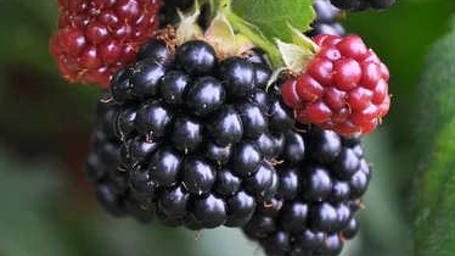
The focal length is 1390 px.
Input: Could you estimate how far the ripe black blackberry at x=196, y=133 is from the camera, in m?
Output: Around 0.157 m.
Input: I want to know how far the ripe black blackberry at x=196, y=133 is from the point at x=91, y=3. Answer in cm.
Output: Around 2.5 cm, point to point.
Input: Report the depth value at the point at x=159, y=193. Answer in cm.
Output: It's 15.8 cm away.
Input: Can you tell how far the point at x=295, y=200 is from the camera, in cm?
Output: I'd estimate 17.3 cm.
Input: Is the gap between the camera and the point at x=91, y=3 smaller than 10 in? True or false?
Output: True
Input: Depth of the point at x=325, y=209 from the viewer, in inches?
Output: Estimated at 6.9 in.
